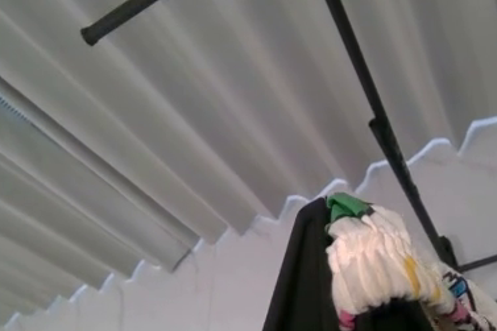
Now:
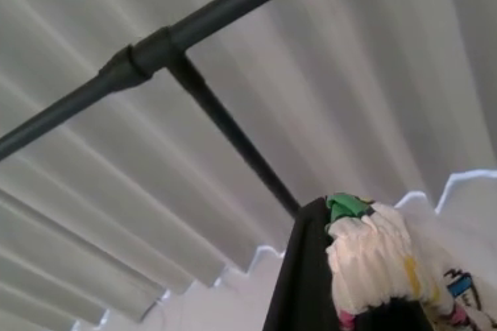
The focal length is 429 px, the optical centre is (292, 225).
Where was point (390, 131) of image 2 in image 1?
[420, 74]
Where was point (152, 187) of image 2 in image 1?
[197, 128]
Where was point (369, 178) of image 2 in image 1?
[397, 125]
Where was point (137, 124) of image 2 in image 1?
[191, 62]
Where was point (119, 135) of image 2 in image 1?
[173, 72]
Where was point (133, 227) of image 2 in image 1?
[176, 169]
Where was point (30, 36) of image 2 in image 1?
out of view
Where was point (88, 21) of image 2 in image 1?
out of view
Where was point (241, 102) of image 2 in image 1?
[287, 42]
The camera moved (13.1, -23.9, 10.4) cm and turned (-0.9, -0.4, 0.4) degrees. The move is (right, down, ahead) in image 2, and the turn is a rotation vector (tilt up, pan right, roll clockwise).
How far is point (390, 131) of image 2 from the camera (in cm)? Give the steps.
Same point in image 1: (420, 74)
Lens distortion: small
With the camera's turn undone = (420, 74) rotated by (0.9, 0.4, -0.4) degrees = (423, 65)
Disparity in y = 65 - 131 = -66 px
Pixels from centre = 65 - 225 = -160 px
Depth = (focal length * move down - pixels from centre * move ahead) / disparity = (429 * (-23.9) - (-160) * 10.4) / (-66) = (-10253.1 - (-1664)) / (-66) = -8589.1 / (-66) = 130.1 cm
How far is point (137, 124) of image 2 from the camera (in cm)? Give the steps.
Same point in image 1: (191, 62)
Lens distortion: small
With the camera's turn undone = (191, 62) rotated by (0.9, 0.4, -0.4) degrees = (192, 55)
Disparity in y = 55 - 124 = -69 px
Pixels from centre = 55 - 225 = -170 px
Depth = (focal length * move down - pixels from centre * move ahead) / disparity = (429 * (-23.9) - (-170) * 10.4) / (-69) = (-10253.1 - (-1768)) / (-69) = -8485.1 / (-69) = 123.0 cm
